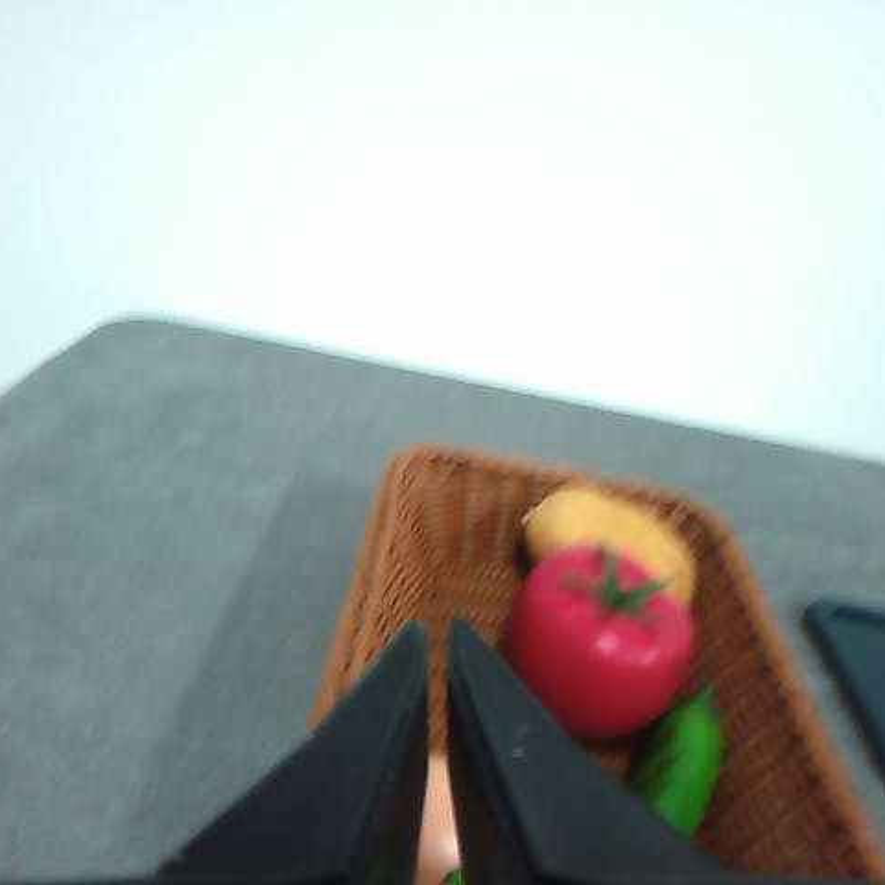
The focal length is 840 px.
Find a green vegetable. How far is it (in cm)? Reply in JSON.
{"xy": [681, 760], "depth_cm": 33.7}
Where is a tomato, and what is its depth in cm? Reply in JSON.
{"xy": [600, 638], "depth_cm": 35.2}
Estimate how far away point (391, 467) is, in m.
0.464
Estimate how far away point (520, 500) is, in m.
0.495
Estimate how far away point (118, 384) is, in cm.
65.7
